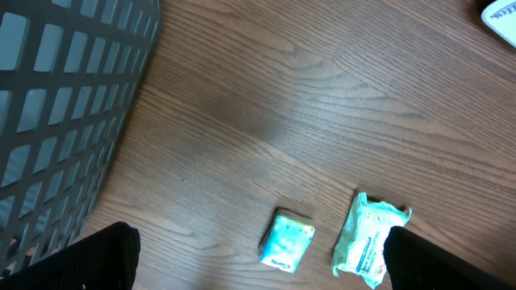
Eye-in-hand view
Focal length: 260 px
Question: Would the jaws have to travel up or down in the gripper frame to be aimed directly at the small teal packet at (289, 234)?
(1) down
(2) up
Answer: (1) down

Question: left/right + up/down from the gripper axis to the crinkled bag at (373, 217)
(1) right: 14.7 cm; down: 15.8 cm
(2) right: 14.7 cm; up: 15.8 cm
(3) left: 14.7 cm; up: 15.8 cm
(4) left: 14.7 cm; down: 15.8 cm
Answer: (1) right: 14.7 cm; down: 15.8 cm

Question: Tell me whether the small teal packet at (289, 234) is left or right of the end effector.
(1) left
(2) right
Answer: (2) right

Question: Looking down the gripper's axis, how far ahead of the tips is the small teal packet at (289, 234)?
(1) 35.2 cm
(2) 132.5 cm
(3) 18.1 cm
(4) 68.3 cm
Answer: (3) 18.1 cm

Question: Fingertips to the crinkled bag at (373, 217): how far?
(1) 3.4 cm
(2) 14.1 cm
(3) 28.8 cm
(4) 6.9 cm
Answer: (3) 28.8 cm

